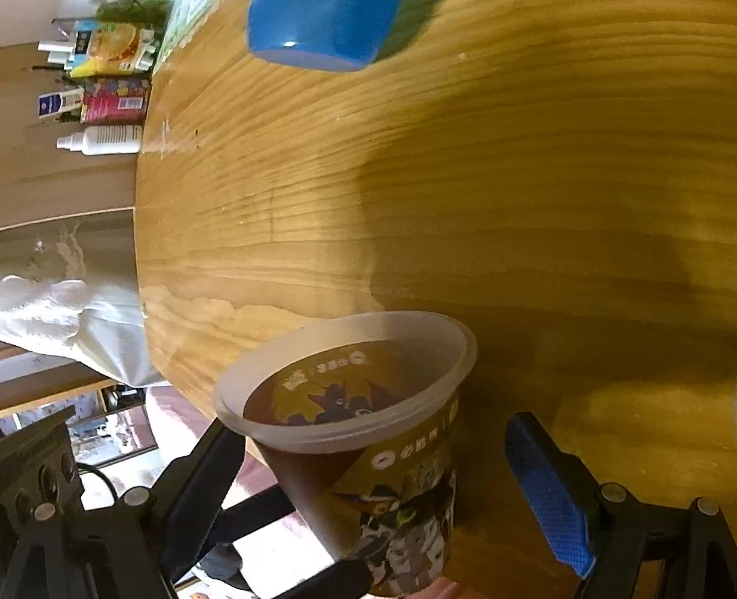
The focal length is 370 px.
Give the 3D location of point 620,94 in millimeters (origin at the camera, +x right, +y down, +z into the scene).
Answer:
(82, -69, 86)

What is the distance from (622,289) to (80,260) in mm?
678

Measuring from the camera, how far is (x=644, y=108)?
8.2 cm

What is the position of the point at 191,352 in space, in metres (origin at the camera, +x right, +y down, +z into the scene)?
(-0.193, 0.056, 0.365)

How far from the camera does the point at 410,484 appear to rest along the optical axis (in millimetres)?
98

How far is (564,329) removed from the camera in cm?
11.6

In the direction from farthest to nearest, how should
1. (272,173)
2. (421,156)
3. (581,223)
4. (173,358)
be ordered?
(173,358)
(272,173)
(421,156)
(581,223)

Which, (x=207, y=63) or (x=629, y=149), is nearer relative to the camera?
(x=629, y=149)

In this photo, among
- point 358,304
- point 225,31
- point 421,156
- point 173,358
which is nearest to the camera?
point 421,156

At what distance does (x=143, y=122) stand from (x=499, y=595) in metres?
0.65

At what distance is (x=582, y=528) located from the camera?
0.06 meters

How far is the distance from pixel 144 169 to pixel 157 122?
0.08 metres

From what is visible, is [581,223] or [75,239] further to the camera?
[75,239]

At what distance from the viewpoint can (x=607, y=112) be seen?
9.1 cm

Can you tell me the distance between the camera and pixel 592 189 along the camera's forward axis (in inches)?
3.97

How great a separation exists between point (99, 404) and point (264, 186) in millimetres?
2883

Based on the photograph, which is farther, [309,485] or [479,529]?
[479,529]

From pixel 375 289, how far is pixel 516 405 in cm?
8.2

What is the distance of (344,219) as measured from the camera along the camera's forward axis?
0.18 metres

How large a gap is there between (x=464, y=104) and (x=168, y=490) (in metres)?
0.16

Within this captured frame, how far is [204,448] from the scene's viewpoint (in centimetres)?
8.5

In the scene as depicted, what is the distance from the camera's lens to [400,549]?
0.352 feet

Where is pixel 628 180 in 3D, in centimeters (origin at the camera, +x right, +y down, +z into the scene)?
(8.3, -3.9, 9.2)
